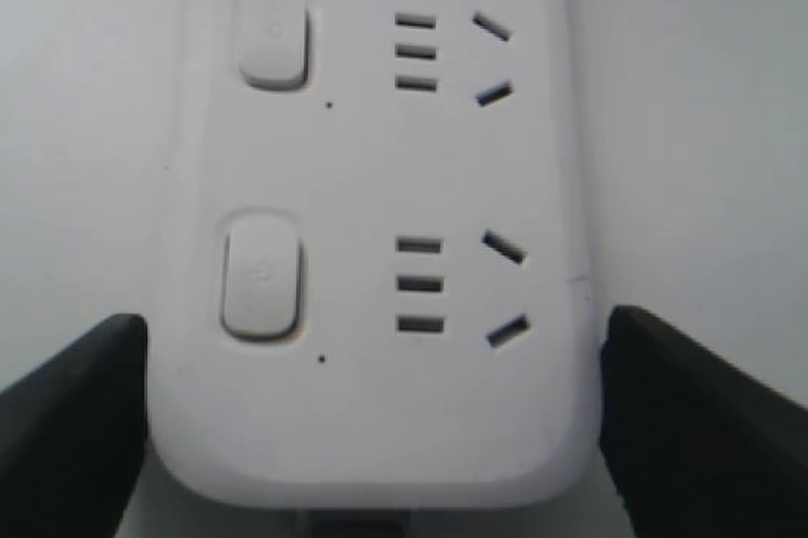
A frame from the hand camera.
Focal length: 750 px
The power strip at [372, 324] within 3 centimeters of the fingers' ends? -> yep
